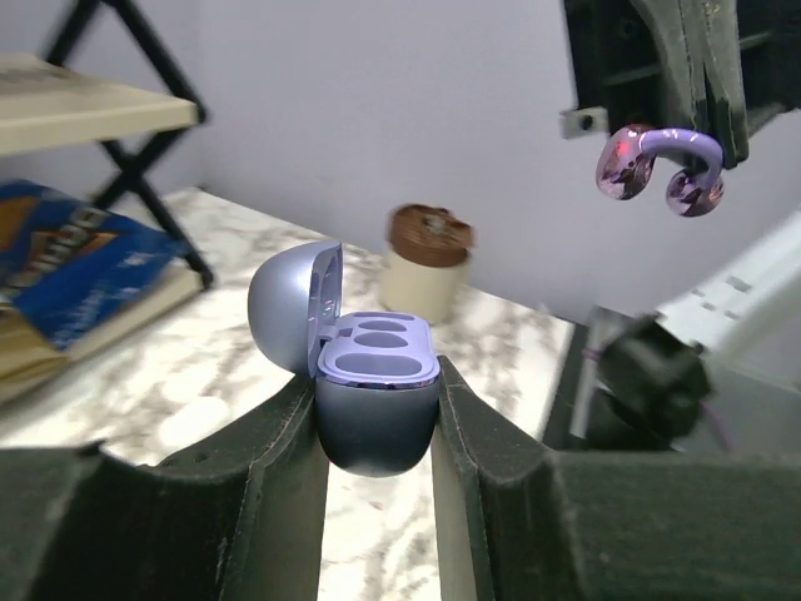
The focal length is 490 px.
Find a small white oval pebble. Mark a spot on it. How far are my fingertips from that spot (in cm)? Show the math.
Where the fingertips would meet: pixel (382, 368), depth ≈ 14.9 cm
Small white oval pebble: pixel (207, 413), depth ≈ 46.2 cm
Ahead = object depth - fingertip depth = 46.2 - 14.9 = 31.3 cm
Right of the fingertips ≈ -18.0 cm
Down from the fingertips ≈ 8.3 cm
Distance = √(ahead² + right² + down²) = √(31.3² + (-18.0)² + 8.3²) = 37.0 cm
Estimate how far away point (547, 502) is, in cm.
3.3
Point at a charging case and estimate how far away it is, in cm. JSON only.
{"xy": [371, 362], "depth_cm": 10.7}
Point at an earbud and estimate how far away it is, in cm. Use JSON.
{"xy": [630, 153], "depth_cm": 11.9}
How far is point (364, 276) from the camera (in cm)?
73.5
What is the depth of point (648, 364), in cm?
41.0
